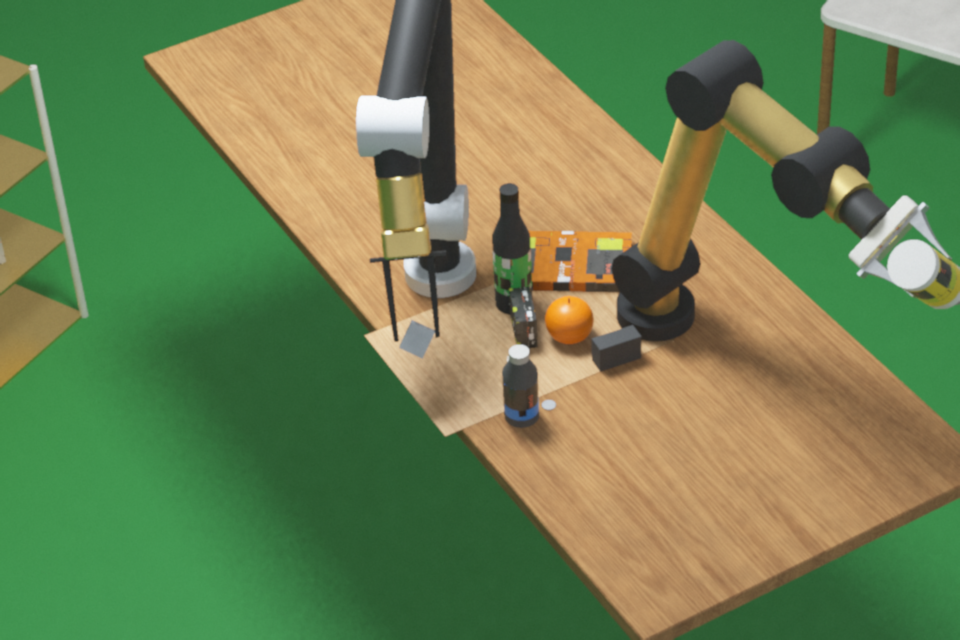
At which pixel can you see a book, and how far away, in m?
(575, 260), 3.717 m

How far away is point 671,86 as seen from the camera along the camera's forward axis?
3.232 m

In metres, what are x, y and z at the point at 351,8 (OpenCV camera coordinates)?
(-0.243, -0.589, 4.339)

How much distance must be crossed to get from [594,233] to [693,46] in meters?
2.156

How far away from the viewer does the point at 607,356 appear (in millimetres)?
3528

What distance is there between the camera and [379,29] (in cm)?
428.1

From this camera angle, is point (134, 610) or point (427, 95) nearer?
point (427, 95)

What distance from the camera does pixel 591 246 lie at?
3.742 m

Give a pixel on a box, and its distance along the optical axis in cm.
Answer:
(523, 317), 355.8 cm

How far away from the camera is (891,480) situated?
334.1 centimetres

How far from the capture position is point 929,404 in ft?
15.744

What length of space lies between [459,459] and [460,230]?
1.206 meters

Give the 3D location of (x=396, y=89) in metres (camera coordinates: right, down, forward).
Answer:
(-0.122, -0.337, 3.356)

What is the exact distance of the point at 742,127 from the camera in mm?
3208

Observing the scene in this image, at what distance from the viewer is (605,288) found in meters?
3.679

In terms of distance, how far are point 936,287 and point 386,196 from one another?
0.824 m

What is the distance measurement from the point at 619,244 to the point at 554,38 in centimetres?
221.5

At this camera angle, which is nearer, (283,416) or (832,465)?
(832,465)

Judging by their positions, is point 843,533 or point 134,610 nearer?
point 843,533
